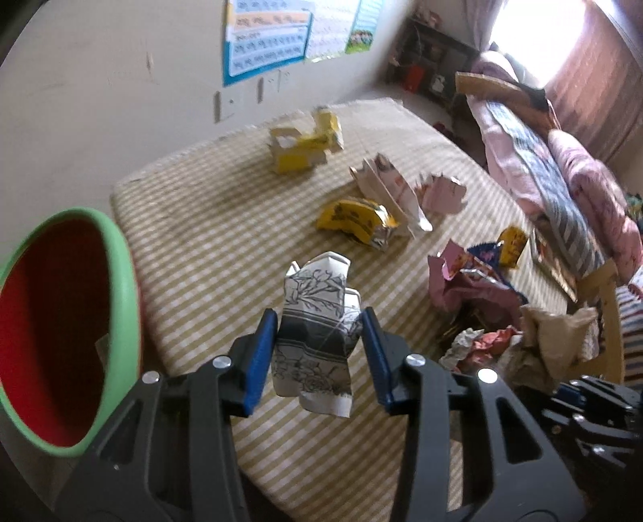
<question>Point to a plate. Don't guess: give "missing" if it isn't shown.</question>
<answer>missing</answer>
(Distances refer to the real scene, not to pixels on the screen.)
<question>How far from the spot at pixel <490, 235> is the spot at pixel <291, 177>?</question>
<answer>27.8 cm</answer>
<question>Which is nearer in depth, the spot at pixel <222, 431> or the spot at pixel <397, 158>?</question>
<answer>The spot at pixel <222, 431></answer>
